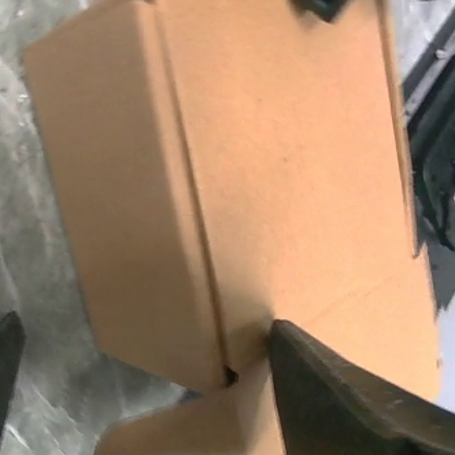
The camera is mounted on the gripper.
Q1. How far does the hand have to reach forward to get level with the box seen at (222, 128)?
A1. Roughly 3.2 cm.

